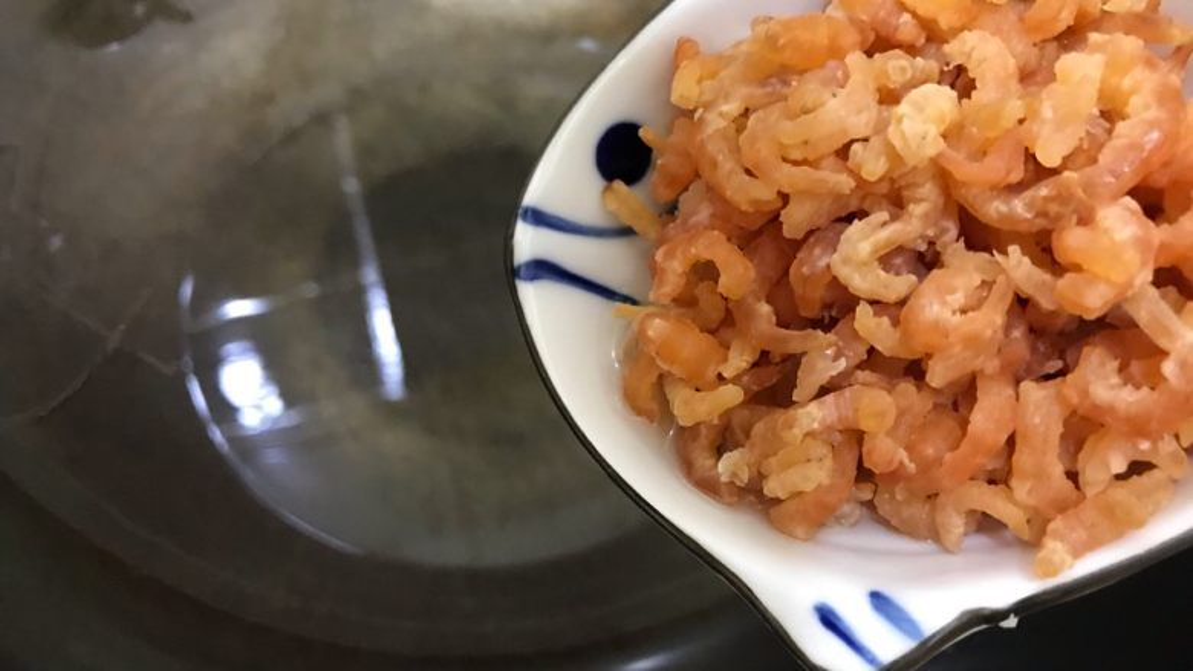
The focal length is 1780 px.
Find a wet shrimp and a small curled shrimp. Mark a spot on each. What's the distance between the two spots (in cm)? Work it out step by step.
Wet shrimp: at (988, 81), depth ~ 23.2 cm
Small curled shrimp: at (1101, 520), depth ~ 22.4 cm
Gap in the image plane ~ 5.8 cm
Depth gap = 23.2 - 22.4 = 0.8 cm
Total distance = sqrt(gap in the image plane**2 + depth gap**2) = sqrt(5.8**2 + 0.8**2) = 5.9 cm
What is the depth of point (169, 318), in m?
0.343
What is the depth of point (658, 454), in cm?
24.7
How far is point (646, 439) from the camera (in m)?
0.248
